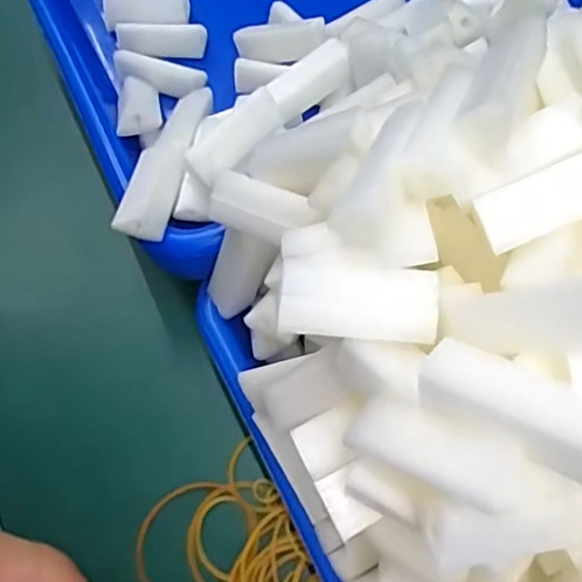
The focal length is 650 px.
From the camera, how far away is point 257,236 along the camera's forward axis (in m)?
0.239

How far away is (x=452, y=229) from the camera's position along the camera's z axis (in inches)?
9.17

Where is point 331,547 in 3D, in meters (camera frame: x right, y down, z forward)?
(0.014, 0.087, 0.234)

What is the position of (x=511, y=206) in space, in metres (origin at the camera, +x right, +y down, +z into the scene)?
(0.063, -0.025, 0.186)

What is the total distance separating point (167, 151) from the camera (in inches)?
10.95

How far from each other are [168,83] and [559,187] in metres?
0.212

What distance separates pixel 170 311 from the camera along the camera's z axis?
333 millimetres

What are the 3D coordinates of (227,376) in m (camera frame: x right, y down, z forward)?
(-0.027, 0.036, 0.282)

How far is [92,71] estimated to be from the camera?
0.336m

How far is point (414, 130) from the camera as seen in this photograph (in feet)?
0.612

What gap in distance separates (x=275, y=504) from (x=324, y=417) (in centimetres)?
7.8

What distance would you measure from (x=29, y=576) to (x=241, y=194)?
0.470ft

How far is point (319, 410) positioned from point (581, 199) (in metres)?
0.101

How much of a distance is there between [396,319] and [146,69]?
0.210m

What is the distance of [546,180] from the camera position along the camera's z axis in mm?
183

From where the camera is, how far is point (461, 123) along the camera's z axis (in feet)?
0.600

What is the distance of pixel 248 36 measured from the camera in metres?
0.321
